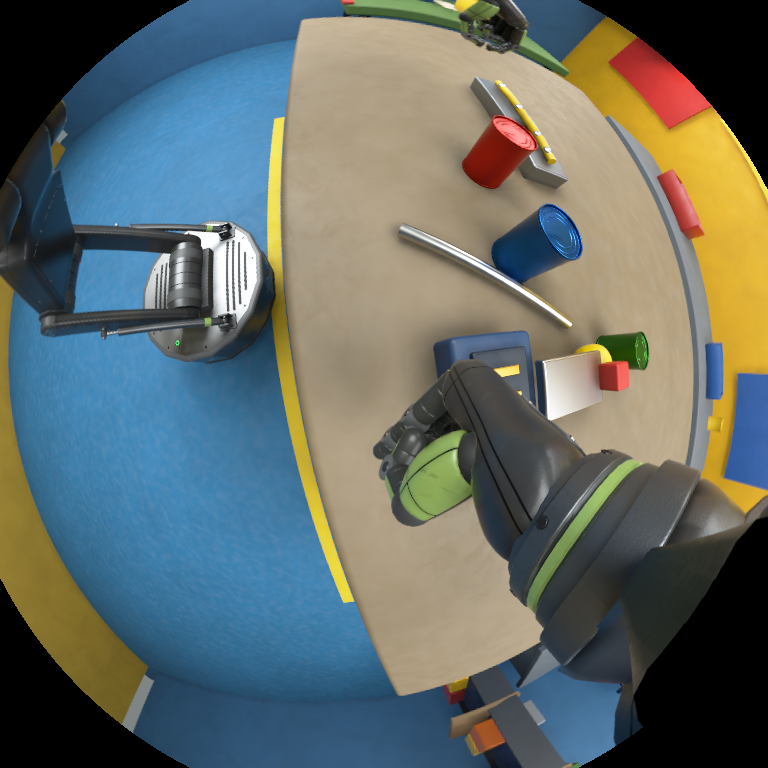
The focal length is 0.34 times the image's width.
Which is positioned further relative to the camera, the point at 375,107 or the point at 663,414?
the point at 663,414

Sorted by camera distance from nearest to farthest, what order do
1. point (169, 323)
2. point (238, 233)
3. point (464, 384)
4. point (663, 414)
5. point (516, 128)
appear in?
point (464, 384) → point (516, 128) → point (663, 414) → point (169, 323) → point (238, 233)

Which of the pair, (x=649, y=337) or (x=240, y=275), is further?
(x=240, y=275)

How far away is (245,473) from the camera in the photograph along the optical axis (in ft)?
3.13

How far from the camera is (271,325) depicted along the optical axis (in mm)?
949

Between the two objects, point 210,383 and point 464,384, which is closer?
point 464,384

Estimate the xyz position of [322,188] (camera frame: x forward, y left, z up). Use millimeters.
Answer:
(222, 67, 214)

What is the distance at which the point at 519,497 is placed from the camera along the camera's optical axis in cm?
6.3

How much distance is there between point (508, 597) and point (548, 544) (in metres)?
0.44

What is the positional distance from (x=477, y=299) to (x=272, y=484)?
1057mm

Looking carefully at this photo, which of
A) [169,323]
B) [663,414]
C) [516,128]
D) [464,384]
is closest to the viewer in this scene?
[464,384]

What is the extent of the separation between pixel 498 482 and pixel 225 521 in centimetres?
132.3

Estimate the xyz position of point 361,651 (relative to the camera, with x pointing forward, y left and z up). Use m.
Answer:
(1.100, 0.155, -1.846)

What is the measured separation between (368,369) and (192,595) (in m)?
1.89

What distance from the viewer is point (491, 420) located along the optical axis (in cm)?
8.9

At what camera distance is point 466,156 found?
234 millimetres

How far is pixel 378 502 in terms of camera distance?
0.816 feet

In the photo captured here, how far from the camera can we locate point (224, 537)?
3.089 feet

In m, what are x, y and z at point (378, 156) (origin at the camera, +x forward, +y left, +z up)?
(0.229, 0.007, 0.276)

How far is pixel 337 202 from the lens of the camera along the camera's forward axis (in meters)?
0.23

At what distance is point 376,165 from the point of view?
0.23 metres

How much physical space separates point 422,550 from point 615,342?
1.236 ft

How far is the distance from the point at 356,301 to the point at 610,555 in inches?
9.66
